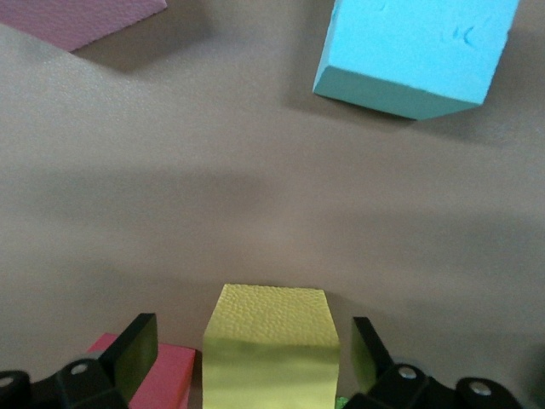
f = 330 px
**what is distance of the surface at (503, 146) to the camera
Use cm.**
18.1

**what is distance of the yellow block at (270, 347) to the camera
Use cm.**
13.6

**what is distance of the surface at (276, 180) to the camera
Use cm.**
18.7

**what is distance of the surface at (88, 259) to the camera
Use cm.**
19.8

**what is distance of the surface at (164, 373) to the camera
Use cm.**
18.2

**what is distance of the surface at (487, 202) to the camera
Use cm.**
18.7

